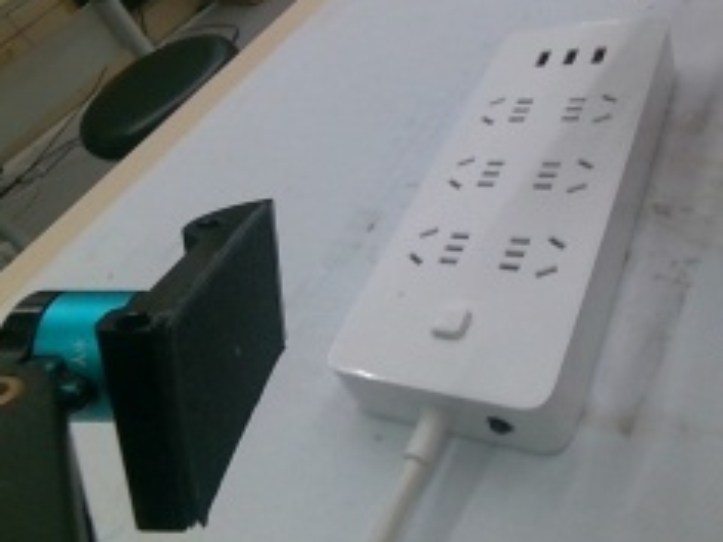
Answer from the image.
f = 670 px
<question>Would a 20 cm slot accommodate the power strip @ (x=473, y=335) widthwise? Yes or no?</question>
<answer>Yes.</answer>
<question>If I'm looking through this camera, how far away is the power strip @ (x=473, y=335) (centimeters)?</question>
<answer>Estimated at 22.2 cm.</answer>
